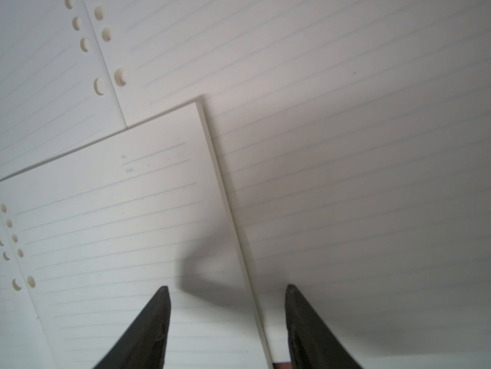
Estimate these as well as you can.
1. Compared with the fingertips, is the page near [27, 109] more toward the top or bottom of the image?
The page near [27, 109] is nearer the top of the image than the fingertips.
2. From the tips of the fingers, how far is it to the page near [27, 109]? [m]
I'd put it at 0.147 metres.
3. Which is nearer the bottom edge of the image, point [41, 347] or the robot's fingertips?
Point [41, 347] is closer to the bottom edge than the robot's fingertips.
